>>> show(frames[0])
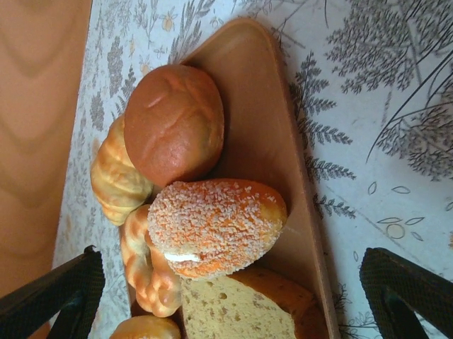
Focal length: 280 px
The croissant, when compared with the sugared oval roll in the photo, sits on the left.
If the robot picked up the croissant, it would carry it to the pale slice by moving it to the right in the frame.
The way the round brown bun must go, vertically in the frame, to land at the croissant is down.
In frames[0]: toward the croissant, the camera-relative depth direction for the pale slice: farther
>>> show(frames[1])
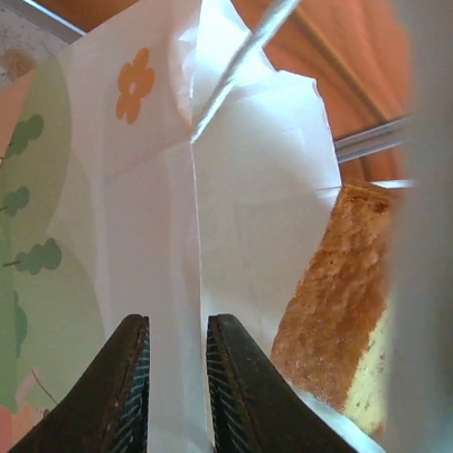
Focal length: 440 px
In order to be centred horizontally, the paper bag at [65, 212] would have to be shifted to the right.
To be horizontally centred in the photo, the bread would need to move left.
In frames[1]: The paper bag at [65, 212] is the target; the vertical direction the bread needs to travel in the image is up.
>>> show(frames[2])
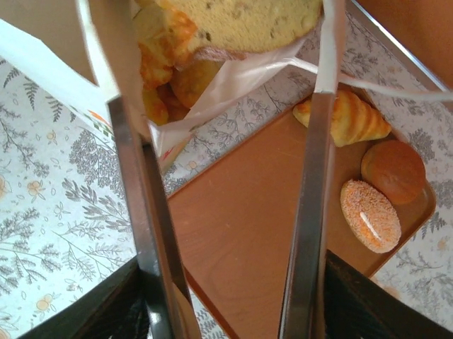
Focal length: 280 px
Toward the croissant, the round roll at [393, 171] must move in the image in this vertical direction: up.
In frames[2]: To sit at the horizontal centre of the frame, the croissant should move left.
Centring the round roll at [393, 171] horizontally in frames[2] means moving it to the left.
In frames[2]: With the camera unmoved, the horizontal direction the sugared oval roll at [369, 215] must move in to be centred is left.
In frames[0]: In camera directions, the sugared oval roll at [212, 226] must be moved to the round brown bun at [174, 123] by 1.0 inches to the left, 2.3 inches up and 1.0 inches forward.
